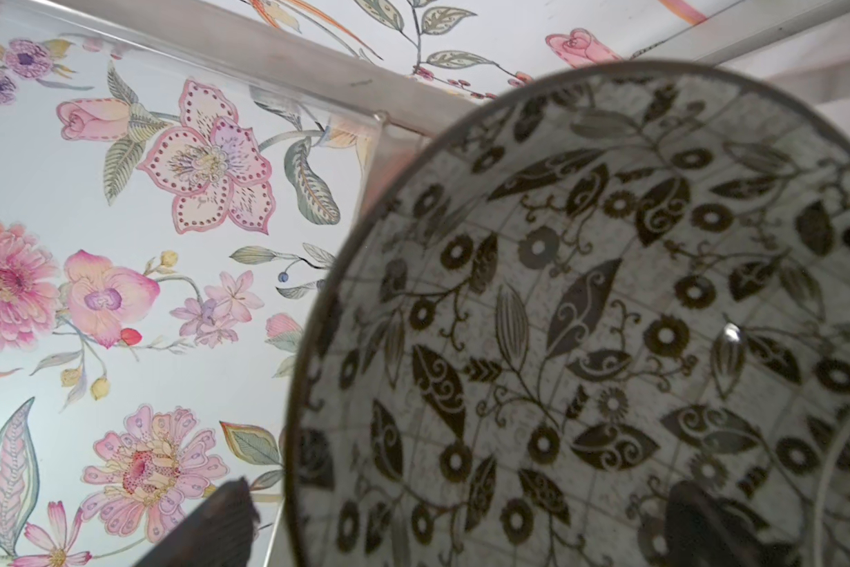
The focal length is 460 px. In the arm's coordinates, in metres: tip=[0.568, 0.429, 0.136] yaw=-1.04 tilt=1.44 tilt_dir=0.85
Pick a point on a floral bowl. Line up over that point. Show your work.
Floral bowl: pixel (619, 303)
Spot straight below the gripper: (628, 538)
Error right in the picture ≈ 0.023 m
Error up in the picture ≈ 0.045 m
Picture right, in the arm's axes = (cos(yaw), sin(yaw)) = (cos(-1.04), sin(-1.04)) = (0.506, -0.862)
Picture up, in the arm's axes = (-sin(yaw), cos(yaw)) = (0.862, 0.506)
Move = error right × picture right + error up × picture up = 0.023 × (0.506, -0.862) + 0.045 × (0.862, 0.506) = (0.050, 0.003) m
New position = tip + move = (0.568, 0.429) + (0.050, 0.003) = (0.618, 0.432) m
Distance to move = √(0.050² + 0.003²) = 0.050 m
Lined up before the move (within 0.02 m)? 0.050 ≥ 0.02, so no
